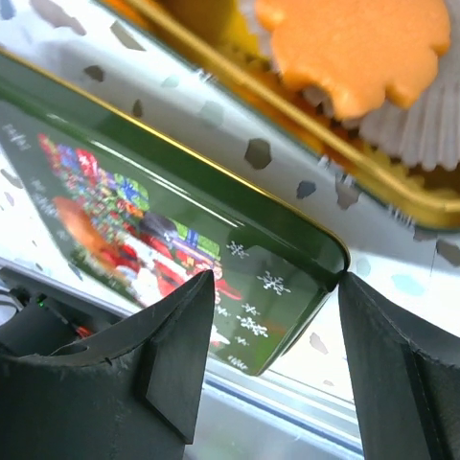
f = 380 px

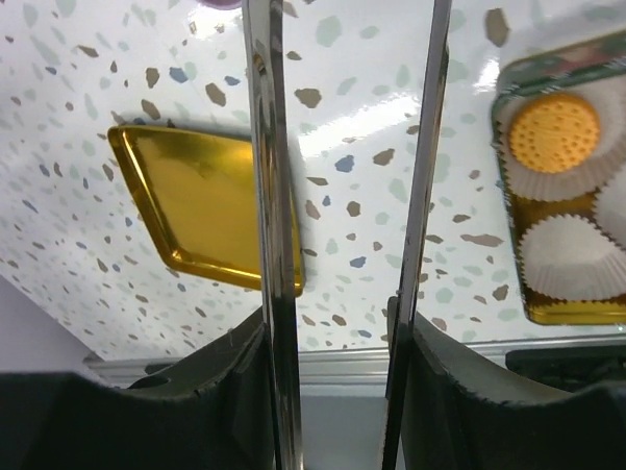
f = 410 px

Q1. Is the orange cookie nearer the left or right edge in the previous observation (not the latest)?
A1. Right.

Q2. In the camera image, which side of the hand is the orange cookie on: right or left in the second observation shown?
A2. Right.

